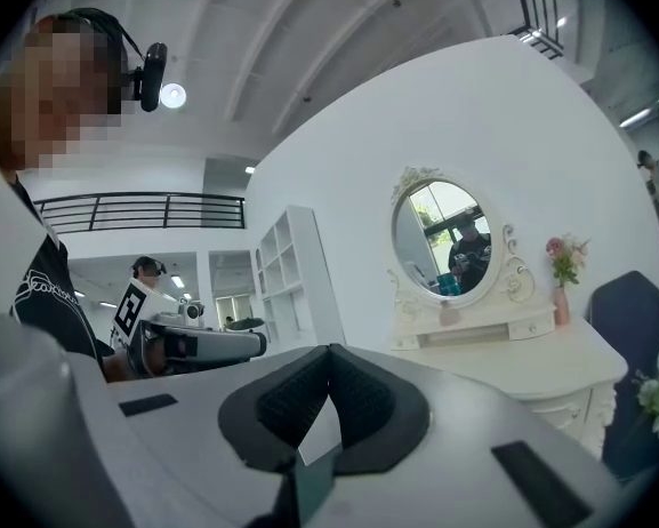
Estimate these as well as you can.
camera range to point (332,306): 128.7 cm
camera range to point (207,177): 341.3 cm
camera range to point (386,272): 96.0 cm
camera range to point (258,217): 250.0 cm
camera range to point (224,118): 360.1 cm
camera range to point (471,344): 54.8 cm
